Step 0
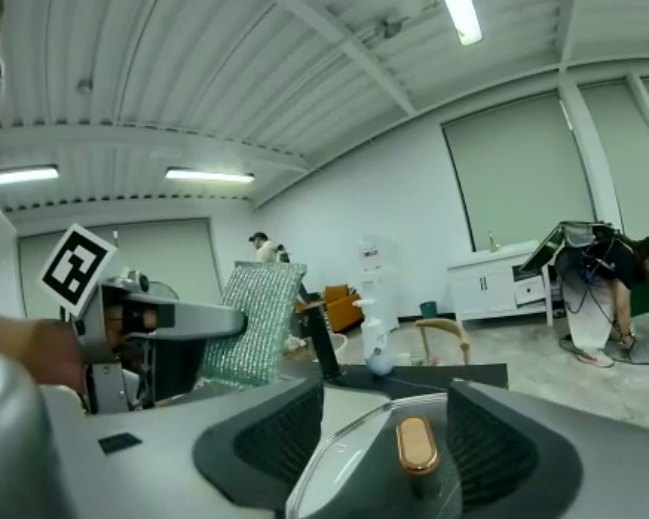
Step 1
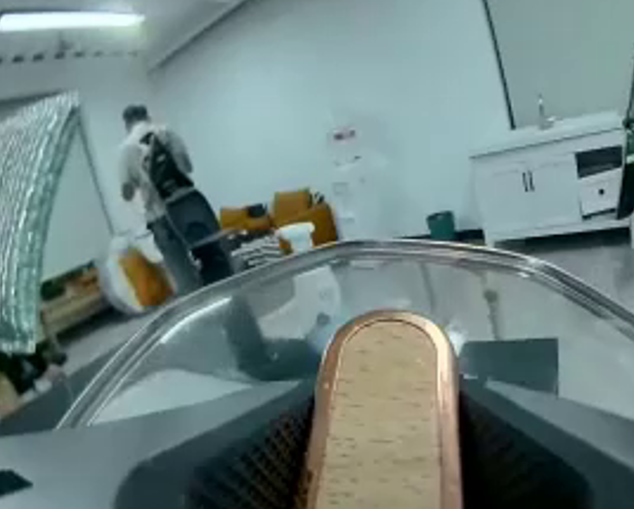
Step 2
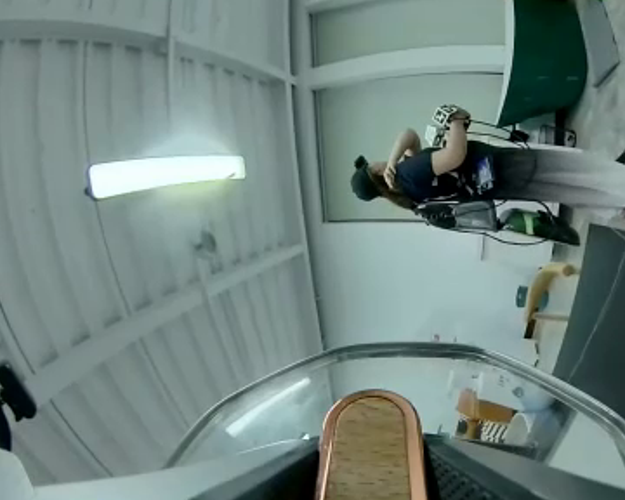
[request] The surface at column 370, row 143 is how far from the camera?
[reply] 9.2 ft.
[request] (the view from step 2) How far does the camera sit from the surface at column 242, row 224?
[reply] 8.7 ft.
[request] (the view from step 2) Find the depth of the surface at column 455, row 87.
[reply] 7.3 ft.
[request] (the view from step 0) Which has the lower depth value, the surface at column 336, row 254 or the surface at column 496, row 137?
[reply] The surface at column 496, row 137.
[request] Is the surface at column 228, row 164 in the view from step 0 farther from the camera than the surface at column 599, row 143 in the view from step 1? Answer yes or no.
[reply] Yes.
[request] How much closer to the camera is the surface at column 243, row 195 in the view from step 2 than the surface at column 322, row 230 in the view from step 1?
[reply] 2.2 ft.
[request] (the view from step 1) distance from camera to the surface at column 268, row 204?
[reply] 12.5 ft.
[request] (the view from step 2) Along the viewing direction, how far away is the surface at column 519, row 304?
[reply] 6.6 ft.
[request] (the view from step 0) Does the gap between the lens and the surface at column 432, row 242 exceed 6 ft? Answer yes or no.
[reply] Yes.
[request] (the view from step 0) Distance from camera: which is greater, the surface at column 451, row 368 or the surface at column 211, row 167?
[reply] The surface at column 211, row 167.
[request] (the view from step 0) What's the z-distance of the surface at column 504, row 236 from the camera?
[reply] 6.7 ft.
